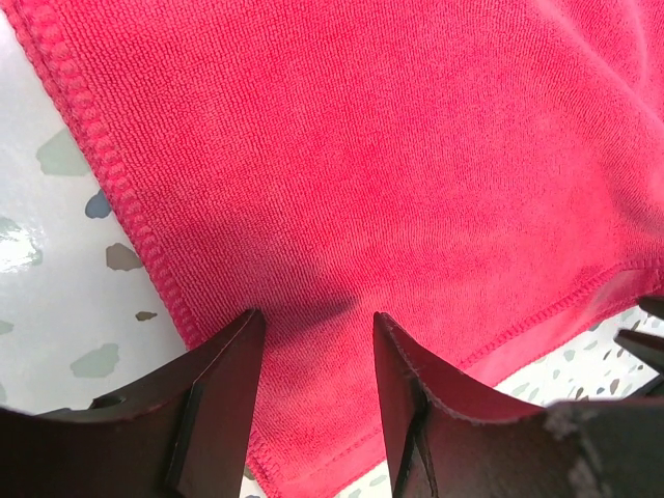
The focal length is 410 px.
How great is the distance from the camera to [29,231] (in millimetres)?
110

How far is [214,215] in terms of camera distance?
0.127 metres

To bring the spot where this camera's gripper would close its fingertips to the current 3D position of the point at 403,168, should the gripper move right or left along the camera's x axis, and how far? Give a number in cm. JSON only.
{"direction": "right", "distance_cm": 3.2}

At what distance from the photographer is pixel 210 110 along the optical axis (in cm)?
11.7

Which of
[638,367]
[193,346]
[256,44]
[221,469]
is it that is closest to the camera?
[221,469]

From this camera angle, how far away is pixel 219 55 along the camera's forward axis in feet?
0.373

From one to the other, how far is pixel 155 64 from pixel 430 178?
0.330ft

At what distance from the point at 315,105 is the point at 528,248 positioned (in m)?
0.126

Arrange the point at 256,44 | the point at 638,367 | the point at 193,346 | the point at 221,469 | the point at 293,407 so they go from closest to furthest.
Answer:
1. the point at 221,469
2. the point at 256,44
3. the point at 193,346
4. the point at 293,407
5. the point at 638,367

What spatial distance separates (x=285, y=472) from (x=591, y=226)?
192mm

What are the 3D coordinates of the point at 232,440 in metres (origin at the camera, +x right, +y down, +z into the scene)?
(-0.027, 0.048, 0.103)

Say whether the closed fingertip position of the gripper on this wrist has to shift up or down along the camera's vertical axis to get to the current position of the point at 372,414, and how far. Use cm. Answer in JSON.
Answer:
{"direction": "down", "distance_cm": 4.9}

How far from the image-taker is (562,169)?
0.186 meters

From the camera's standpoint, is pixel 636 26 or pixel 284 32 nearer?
pixel 284 32

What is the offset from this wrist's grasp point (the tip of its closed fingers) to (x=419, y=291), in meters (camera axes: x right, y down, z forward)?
(0.043, -0.008, 0.024)

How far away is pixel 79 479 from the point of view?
1.86 inches

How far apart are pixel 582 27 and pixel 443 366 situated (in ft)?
0.531

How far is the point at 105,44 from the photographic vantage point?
0.102 meters

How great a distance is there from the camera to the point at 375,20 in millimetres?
129

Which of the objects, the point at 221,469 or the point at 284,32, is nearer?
the point at 221,469

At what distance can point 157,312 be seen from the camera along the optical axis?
13.5cm

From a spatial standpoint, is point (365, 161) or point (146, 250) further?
point (365, 161)

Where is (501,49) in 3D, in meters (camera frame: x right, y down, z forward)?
(0.062, -0.077, 0.151)

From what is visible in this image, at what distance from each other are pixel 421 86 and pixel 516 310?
12.5cm

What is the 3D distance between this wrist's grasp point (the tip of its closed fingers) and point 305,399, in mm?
38

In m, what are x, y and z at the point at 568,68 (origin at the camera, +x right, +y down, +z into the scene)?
(0.095, -0.076, 0.165)

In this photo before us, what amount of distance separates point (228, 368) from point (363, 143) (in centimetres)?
8.7
